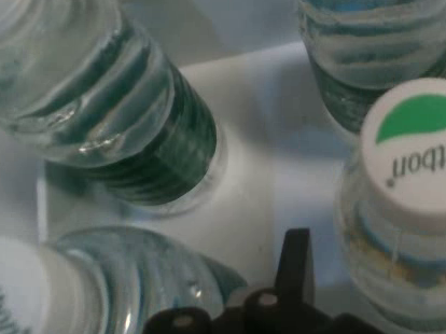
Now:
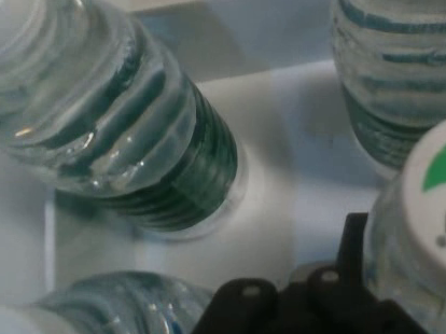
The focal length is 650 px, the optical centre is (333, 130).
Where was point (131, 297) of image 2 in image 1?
[123, 241]
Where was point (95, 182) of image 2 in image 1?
[83, 150]
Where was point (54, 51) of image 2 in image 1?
[42, 25]
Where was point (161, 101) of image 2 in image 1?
[141, 75]
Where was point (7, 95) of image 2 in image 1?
[1, 67]
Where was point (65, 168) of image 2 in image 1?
[55, 136]
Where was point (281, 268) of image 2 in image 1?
[263, 237]
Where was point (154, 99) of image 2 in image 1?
[135, 72]
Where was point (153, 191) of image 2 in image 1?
[138, 161]
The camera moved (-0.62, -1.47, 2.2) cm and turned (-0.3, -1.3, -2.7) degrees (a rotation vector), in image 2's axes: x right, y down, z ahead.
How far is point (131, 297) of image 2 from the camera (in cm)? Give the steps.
Match in image 1: (123, 241)
Lens distortion: small
With the camera's turn undone = (123, 241) rotated by (0.3, 1.3, 2.7) degrees = (134, 227)
Shift in y = 227 - 297 = -70 px
Pixels from centre = 227 - 130 = 97 px
Depth = (focal length * move down - pixels from centre * move ahead) / shift = (650 * (-1.47) - 97 * 2.2) / (-70) = (-955.5 - 213.4) / (-70) = -1168.9 / (-70) = 16.7 cm
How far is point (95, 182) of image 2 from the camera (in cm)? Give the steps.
Match in image 1: (83, 150)
Lens distortion: small
With the camera's turn undone = (83, 150) rotated by (0.3, 1.3, 2.7) degrees = (99, 135)
Shift in y = 135 - 182 = -47 px
Pixels from centre = 135 - 130 = 5 px
Depth = (focal length * move down - pixels from centre * move ahead) / shift = (650 * (-1.47) - 5 * 2.2) / (-47) = (-955.5 - 11) / (-47) = -966.5 / (-47) = 20.6 cm
